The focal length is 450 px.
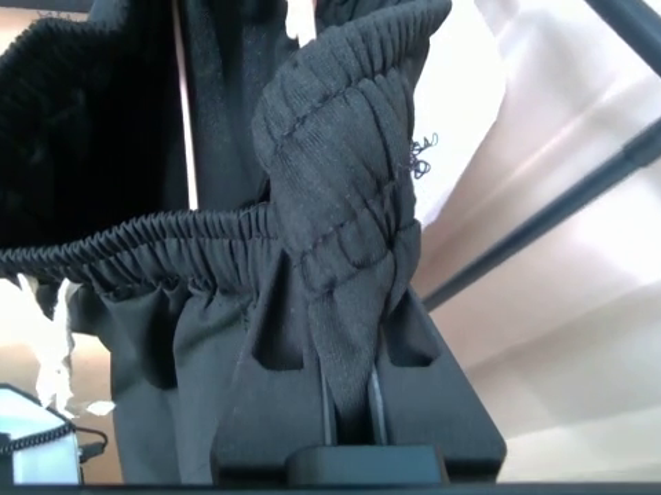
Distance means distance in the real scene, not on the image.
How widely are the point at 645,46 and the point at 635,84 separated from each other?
229 millimetres

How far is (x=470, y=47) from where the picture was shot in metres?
0.528

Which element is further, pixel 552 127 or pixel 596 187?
pixel 552 127

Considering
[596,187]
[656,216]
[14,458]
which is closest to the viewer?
[596,187]

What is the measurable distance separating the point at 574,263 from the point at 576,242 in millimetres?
28

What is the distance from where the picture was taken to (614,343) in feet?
1.862

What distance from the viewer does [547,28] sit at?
552 mm

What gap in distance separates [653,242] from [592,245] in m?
0.066

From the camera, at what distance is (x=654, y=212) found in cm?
51.3

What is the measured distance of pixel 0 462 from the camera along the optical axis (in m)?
0.707

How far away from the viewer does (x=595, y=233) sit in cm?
57.0

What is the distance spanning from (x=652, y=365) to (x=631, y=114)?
0.285 m

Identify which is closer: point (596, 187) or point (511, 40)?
point (596, 187)

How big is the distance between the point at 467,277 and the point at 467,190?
288 millimetres

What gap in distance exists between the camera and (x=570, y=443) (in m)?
0.626

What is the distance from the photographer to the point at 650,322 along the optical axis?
20.88 inches

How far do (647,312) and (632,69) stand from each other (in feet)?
0.890

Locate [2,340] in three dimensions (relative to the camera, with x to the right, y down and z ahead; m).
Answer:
(-0.782, 0.222, 0.981)

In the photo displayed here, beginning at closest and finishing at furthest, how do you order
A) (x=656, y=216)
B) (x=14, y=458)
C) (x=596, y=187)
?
(x=596, y=187)
(x=656, y=216)
(x=14, y=458)

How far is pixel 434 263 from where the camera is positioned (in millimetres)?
809

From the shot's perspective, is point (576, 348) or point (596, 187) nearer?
point (596, 187)

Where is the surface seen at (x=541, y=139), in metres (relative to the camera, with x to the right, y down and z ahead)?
(0.273, -0.141, 0.598)

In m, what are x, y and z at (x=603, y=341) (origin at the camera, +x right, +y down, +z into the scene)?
(0.341, 0.119, 0.579)
